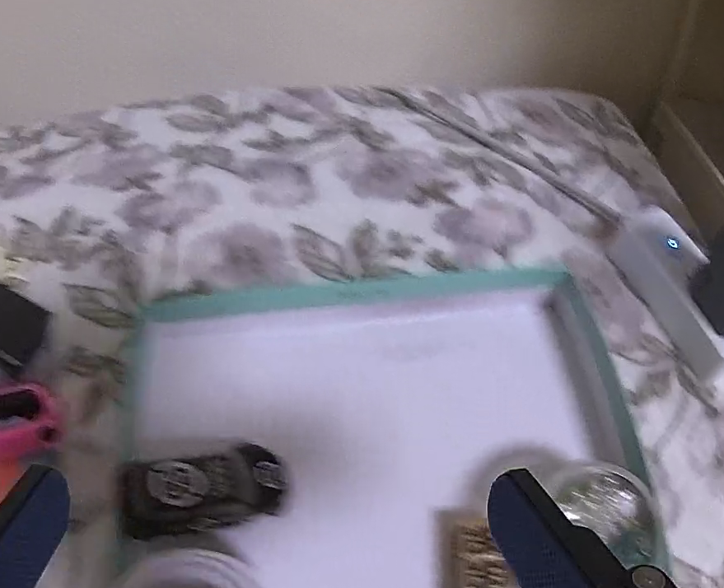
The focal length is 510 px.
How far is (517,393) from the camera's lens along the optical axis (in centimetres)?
24.6

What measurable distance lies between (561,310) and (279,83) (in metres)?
0.321

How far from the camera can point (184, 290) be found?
281mm

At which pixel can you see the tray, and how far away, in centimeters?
(607,366), 22.8 centimeters

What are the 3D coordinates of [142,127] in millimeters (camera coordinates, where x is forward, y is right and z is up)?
(387, -181, 146)

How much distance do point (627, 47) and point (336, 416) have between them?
46.8 centimetres

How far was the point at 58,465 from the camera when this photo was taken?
210 millimetres

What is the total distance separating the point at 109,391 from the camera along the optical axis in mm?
238

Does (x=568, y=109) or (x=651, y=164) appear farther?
(x=568, y=109)

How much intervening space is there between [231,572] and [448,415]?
4.82 inches

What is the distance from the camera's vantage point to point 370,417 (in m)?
0.235

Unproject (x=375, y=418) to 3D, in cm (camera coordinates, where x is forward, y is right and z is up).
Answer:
(23.5, 0.7, -5.8)

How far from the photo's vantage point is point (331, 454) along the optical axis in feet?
0.731

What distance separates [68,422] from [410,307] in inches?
7.48

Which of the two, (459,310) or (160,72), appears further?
(160,72)

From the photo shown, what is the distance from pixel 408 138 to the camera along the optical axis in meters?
0.377

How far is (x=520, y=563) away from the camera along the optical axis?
0.296 ft
